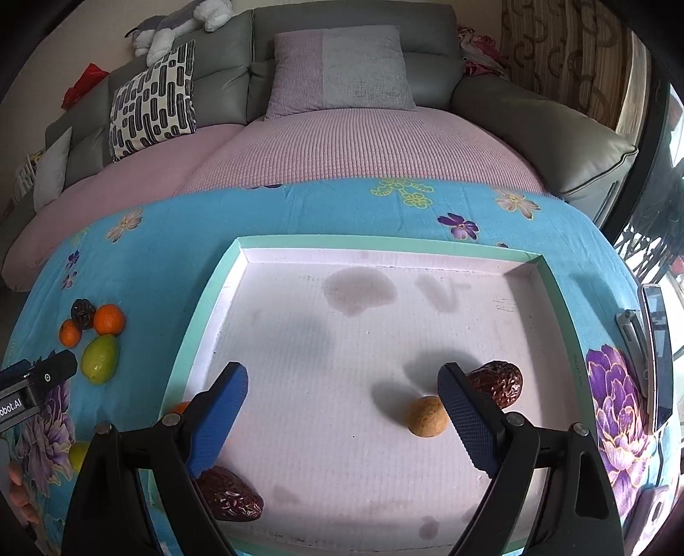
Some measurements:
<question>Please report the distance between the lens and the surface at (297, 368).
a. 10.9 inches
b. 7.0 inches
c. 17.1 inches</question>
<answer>b.</answer>
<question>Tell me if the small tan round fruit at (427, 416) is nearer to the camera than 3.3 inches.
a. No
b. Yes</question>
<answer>a.</answer>
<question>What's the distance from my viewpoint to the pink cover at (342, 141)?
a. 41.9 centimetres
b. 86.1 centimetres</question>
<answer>a.</answer>
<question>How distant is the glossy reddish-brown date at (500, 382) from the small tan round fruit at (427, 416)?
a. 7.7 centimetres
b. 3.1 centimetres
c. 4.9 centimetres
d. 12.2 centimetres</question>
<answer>c.</answer>
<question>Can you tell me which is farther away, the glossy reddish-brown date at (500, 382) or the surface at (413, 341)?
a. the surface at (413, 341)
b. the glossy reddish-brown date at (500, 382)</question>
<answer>a.</answer>
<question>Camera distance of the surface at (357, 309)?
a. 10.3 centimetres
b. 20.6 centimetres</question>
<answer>b.</answer>
